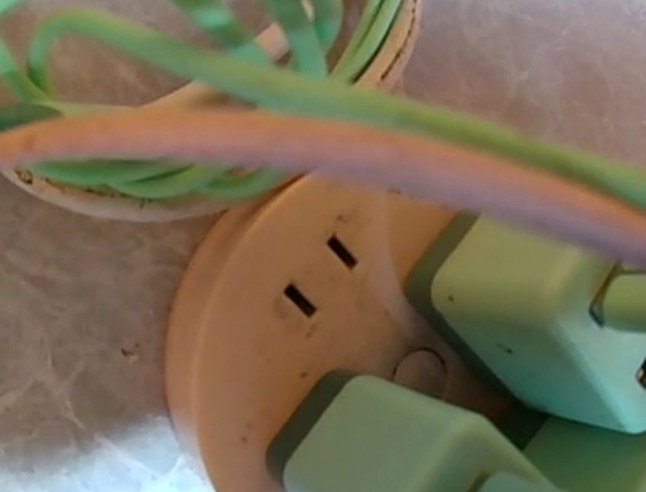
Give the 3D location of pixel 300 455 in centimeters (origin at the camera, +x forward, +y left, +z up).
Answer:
(10.7, 0.4, -3.7)

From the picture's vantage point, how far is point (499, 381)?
5.06 inches

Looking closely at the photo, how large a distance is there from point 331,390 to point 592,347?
0.048 meters

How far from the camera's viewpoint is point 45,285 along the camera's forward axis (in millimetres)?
126

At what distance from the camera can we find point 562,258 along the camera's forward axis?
0.098m

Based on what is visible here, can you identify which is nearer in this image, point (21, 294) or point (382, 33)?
point (21, 294)

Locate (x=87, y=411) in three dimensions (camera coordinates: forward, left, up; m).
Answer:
(0.130, 0.053, -0.037)

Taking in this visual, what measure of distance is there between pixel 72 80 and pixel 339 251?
69 mm

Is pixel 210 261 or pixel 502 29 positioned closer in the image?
pixel 210 261

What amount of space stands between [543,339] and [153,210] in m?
0.084

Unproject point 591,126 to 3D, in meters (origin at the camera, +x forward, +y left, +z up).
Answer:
(0.194, -0.089, 0.040)

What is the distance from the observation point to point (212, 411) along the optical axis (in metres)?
0.114

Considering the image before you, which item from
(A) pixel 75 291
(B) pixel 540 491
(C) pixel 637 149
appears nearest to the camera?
(B) pixel 540 491

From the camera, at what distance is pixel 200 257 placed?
13.5 cm

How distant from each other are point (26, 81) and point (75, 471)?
8.6 cm

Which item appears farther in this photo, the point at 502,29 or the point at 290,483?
the point at 502,29

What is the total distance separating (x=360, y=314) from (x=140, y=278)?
0.049 meters

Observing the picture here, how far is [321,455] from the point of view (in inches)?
4.09

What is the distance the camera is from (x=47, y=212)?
4.95 inches

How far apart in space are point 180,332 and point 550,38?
145mm

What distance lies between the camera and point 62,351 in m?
0.128

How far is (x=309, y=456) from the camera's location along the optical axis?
105 mm

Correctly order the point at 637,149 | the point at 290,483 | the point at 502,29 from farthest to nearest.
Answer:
the point at 637,149, the point at 502,29, the point at 290,483
